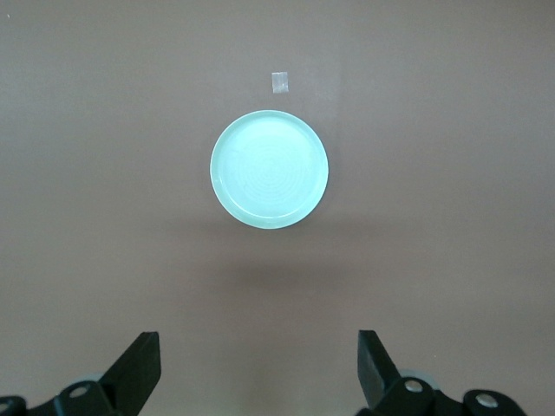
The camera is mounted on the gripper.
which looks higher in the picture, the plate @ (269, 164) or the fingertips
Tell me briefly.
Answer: In the picture, the plate @ (269, 164) appears higher than the fingertips.
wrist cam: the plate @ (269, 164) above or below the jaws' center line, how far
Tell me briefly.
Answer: The plate is 0.105 m up.
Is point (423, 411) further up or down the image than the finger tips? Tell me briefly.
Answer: In the image, point (423, 411) appears further down.
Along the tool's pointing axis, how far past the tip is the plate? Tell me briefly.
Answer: 0.382 m ahead.
